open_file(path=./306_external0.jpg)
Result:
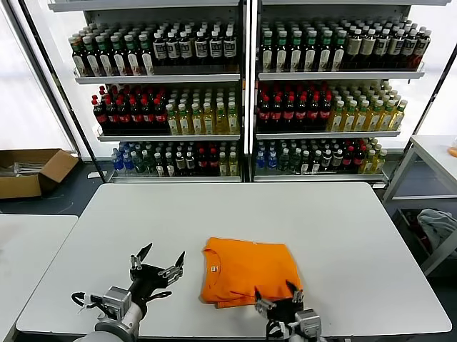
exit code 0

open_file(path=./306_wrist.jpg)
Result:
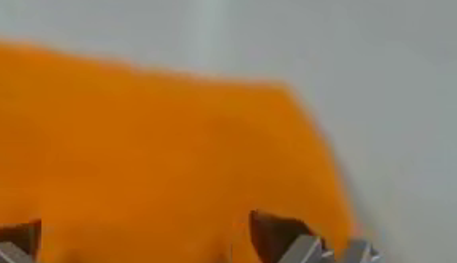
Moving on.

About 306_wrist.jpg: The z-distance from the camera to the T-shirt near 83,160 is 305 millimeters.
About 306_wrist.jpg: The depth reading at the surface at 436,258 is 284 millimeters.
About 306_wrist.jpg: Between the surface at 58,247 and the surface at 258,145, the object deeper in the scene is the surface at 258,145.
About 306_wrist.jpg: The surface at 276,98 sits 371 millimeters from the camera.
